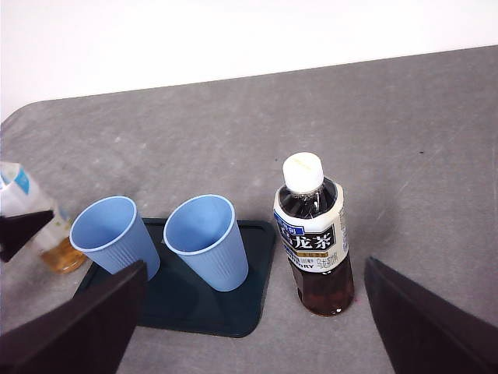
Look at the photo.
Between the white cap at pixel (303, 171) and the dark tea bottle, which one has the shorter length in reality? the white cap
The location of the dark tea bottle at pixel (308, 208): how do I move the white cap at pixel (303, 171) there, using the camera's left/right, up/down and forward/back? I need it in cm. right 0.5 centimeters, down 2.9 centimeters and forward 1.2 centimeters
